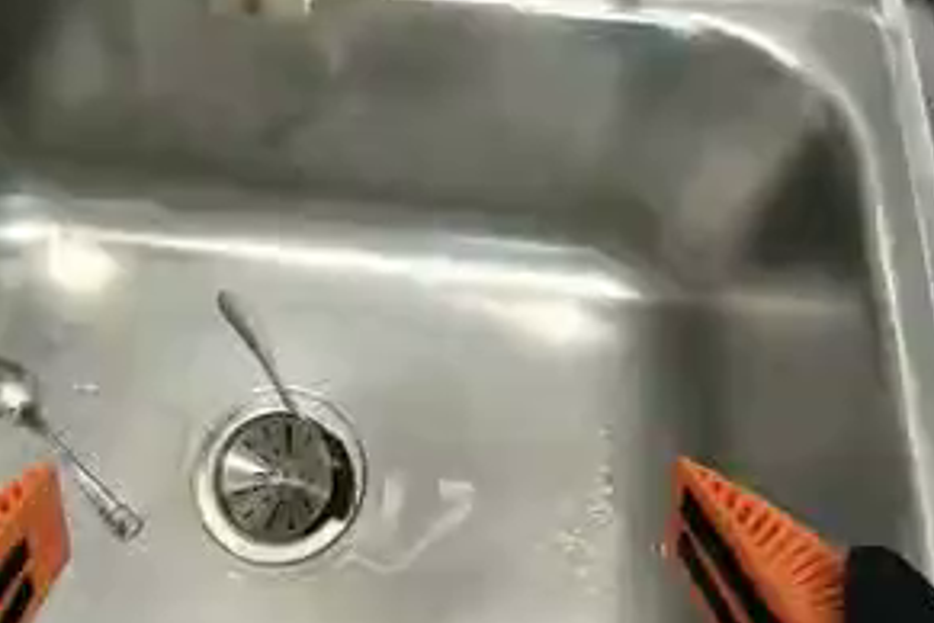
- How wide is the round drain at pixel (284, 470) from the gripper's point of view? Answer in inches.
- ~4.3 inches
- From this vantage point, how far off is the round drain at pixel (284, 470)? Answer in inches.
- ~19.9 inches
